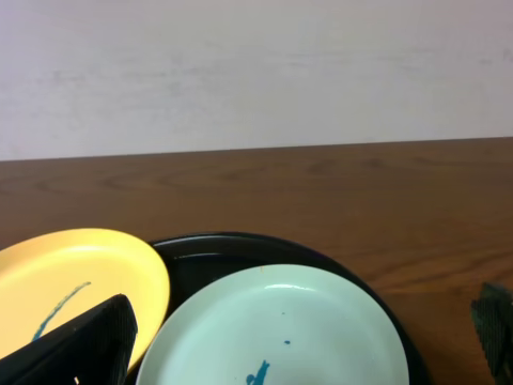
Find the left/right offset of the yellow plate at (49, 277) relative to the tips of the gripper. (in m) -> I'd say 0.228 meters left.
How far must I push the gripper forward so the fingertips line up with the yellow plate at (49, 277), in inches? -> 7.2 inches more.
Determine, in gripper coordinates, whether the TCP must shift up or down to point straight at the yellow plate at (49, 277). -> It's down in the gripper's frame.
